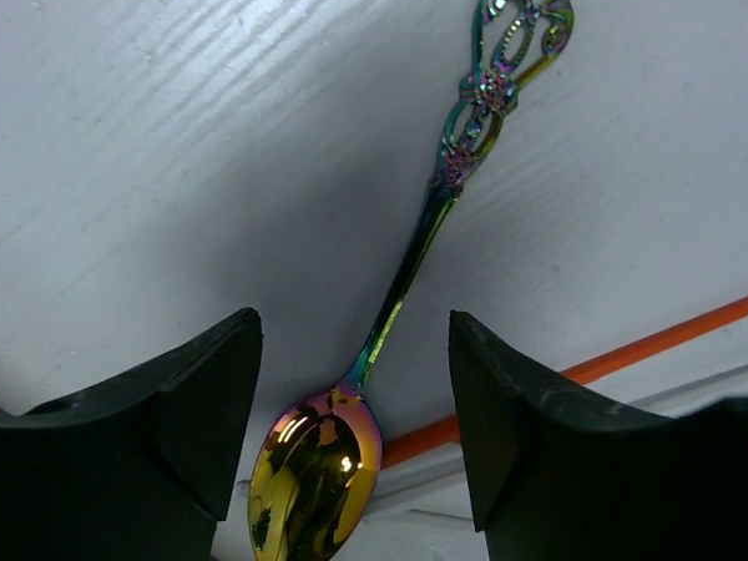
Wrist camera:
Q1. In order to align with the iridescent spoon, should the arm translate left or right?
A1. Left.

